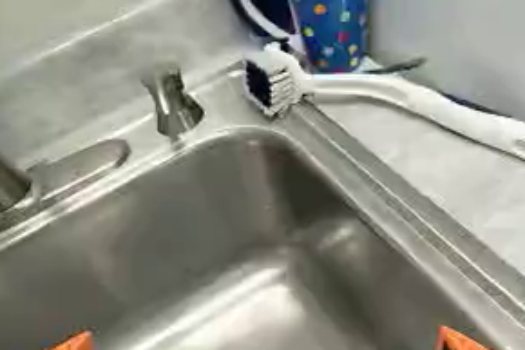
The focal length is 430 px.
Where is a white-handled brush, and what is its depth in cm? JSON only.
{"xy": [277, 80], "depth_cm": 40.7}
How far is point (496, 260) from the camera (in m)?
0.291
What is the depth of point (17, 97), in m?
0.462
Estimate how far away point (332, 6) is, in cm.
39.4
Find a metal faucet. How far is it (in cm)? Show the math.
Location: (178, 115)
Edge pixels: (152, 73), (185, 129)
Apparent span = sqrt((185 - 152)^2 + (129 - 73)^2) = 65 px
Real span: about 6.3 cm
Distance from the camera = focal length * real span / apparent span = 430 * 6.3 / 65 = 41.7 cm
